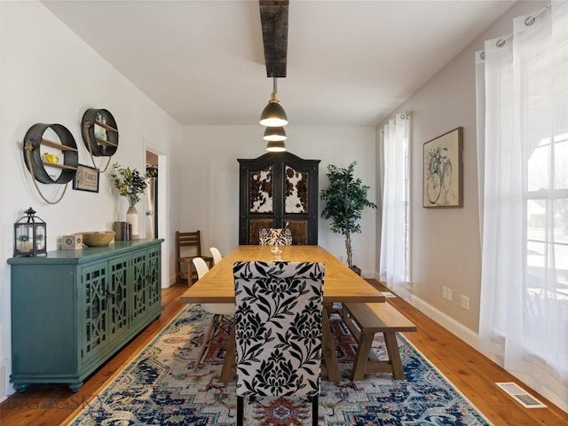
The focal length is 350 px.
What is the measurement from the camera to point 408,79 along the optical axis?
12.1ft

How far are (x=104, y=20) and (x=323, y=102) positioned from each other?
8.66ft

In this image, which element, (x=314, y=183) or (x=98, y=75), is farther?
(x=314, y=183)

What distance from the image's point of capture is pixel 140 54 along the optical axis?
3.08 meters

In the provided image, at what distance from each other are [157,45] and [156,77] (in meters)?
0.76

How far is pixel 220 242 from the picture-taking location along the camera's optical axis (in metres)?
5.75

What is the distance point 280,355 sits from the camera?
1.64 m

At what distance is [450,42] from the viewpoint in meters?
2.87

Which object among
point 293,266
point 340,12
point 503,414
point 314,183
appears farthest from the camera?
point 314,183

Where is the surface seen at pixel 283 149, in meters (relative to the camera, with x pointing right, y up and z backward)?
(0.00, 0.68, -3.69)

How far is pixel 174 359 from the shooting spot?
8.55ft

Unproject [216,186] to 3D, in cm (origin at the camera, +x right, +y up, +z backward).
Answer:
(-113, 44, -574)

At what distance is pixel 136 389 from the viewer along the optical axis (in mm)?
2174

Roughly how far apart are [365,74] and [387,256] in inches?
98.2

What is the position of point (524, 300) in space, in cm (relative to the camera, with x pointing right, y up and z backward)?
(152, -55, -218)

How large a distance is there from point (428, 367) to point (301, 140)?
13.4 ft

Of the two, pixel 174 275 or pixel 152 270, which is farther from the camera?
pixel 174 275

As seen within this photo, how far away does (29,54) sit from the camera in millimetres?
2248

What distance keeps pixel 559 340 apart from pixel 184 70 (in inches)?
142

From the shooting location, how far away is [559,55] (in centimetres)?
194

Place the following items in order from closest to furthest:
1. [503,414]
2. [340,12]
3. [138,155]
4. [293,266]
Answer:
[293,266], [503,414], [340,12], [138,155]

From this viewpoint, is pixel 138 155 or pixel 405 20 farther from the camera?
pixel 138 155

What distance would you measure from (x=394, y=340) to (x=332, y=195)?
3.11 m
